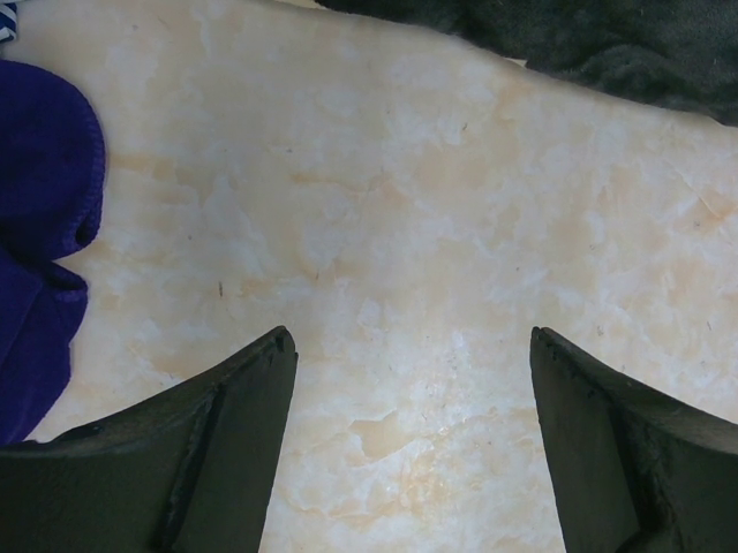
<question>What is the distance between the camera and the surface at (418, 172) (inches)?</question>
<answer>About 12.6 inches from the camera.</answer>
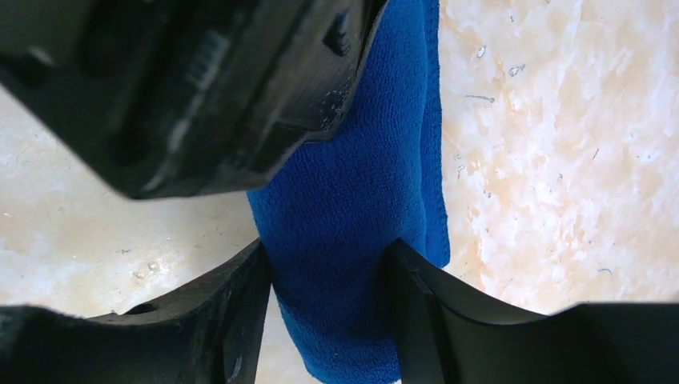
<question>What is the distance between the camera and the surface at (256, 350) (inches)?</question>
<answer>About 4.5 inches from the camera.</answer>
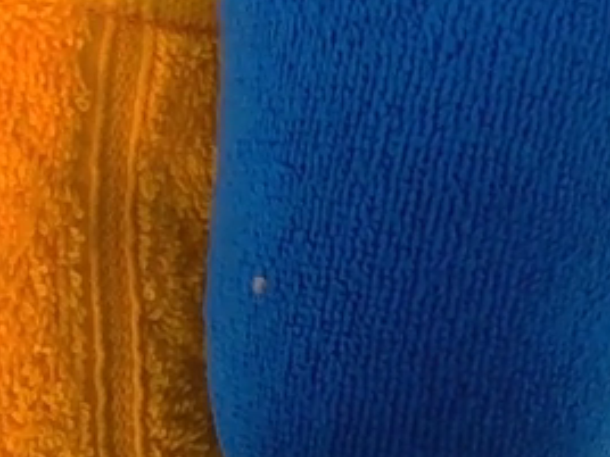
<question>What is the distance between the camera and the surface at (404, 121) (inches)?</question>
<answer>About 4.0 inches from the camera.</answer>
